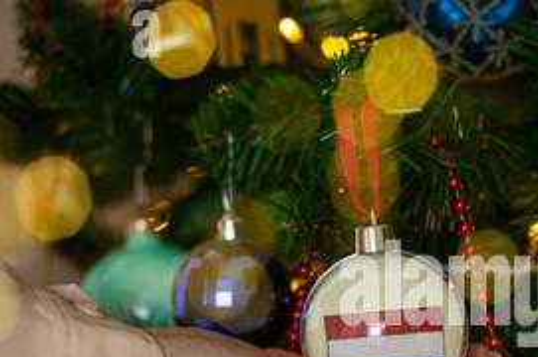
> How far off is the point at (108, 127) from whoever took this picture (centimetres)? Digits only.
118.8
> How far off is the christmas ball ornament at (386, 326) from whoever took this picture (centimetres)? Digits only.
87.3
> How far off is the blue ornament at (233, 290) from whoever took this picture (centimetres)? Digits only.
97.7
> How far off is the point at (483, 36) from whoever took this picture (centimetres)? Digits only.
101.8
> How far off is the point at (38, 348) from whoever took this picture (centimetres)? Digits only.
85.0
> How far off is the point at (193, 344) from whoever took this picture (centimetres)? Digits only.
88.8
